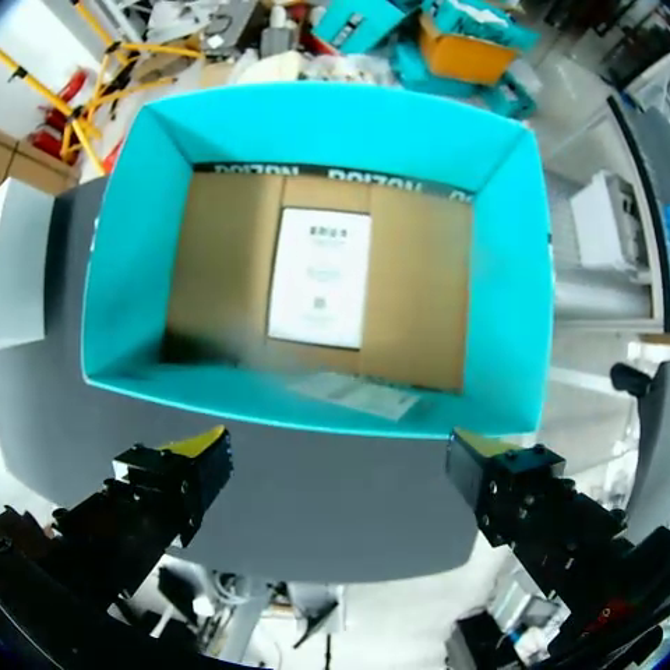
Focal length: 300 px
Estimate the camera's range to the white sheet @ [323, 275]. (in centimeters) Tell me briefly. About 34.3 centimetres.
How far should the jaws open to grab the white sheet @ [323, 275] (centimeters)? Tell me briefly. Around 11.1 centimetres across.
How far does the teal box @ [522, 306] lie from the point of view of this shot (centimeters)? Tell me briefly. Close to 23.5 centimetres.
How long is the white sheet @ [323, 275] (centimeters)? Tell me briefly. It's 16.3 centimetres long.
